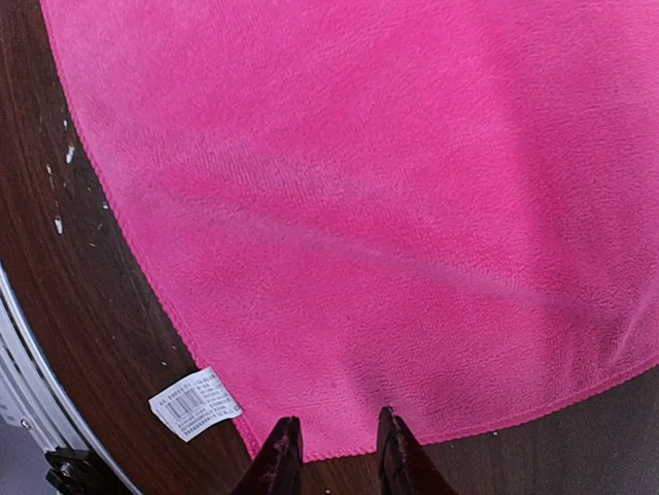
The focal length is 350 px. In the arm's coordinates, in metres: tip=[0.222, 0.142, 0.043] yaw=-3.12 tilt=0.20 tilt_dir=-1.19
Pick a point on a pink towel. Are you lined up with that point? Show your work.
Pink towel: pixel (381, 203)
Going straight down, the gripper lands at: (346, 372)
Error right in the picture ≈ 0.011 m
Error up in the picture ≈ 0.062 m
Picture right, in the arm's axes = (cos(yaw), sin(yaw)) = (cos(-3.12), sin(-3.12)) = (-1.000, -0.022)
Picture up, in the arm's axes = (-sin(yaw), cos(yaw)) = (0.022, -1.000)
Move = error right × picture right + error up × picture up = 0.011 × (-1.000, -0.022) + 0.062 × (0.022, -1.000) = (-0.010, -0.062) m
Target = tip + move = (0.222, 0.142) + (-0.010, -0.062) = (0.212, 0.080) m
Length of the move = √((-0.010)² + (-0.062)²) = 0.063 m
Lined up (within 0.02 m)? 0.063 ≥ 0.02, so no
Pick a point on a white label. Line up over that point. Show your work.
White label: pixel (198, 401)
Going straight down, the gripper lands at: (346, 372)
Error right in the picture ≈ -0.063 m
Error up in the picture ≈ -0.019 m
Picture right, in the arm's axes = (cos(yaw), sin(yaw)) = (cos(-3.12), sin(-3.12)) = (-1.000, -0.022)
Picture up, in the arm's axes = (-sin(yaw), cos(yaw)) = (0.022, -1.000)
Move = error right × picture right + error up × picture up = -0.063 × (-1.000, -0.022) + (-0.019) × (0.022, -1.000) = (0.063, 0.020) m
Target = tip + move = (0.222, 0.142) + (0.063, 0.020) = (0.285, 0.162) m
Length of the move = √(0.063² + 0.020²) = 0.066 m
Lined up already (within 0.02 m)? 0.066 ≥ 0.02, so no
